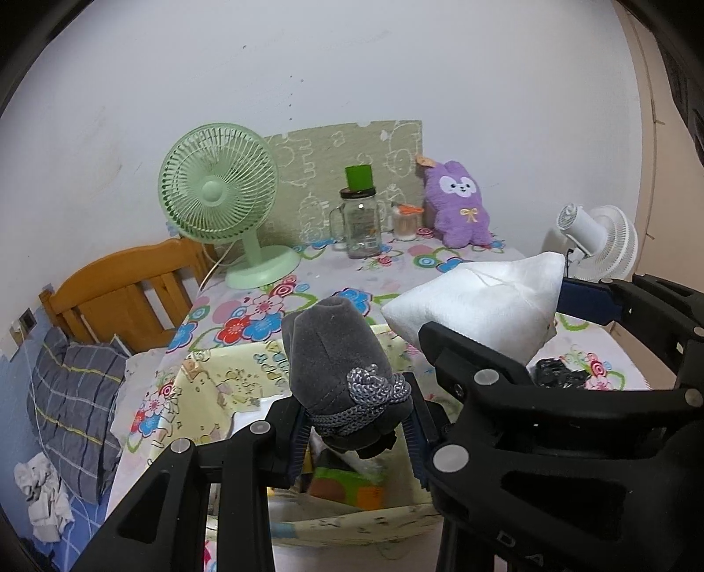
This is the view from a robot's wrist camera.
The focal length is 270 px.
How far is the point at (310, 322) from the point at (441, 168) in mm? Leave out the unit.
622
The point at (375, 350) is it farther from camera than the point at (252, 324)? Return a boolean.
false
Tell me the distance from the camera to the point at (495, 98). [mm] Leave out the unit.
479
